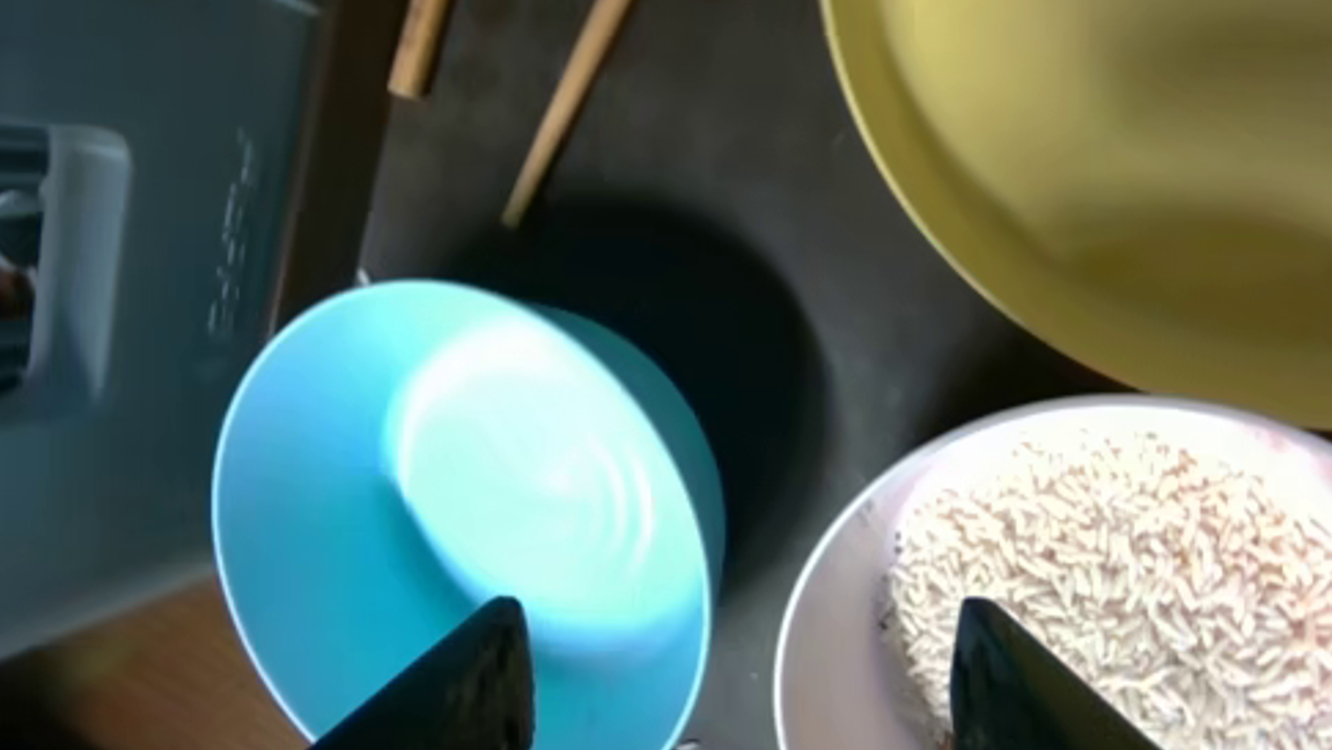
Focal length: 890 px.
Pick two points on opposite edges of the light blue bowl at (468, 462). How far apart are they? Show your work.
Physical size ≈ 11.9 cm
Edges: (224, 435), (708, 638)
Size in pixels = √((708 - 224)² + (638 - 435)²) = 525 px
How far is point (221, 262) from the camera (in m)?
0.21
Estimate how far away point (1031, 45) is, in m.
0.18
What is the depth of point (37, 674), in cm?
30.4
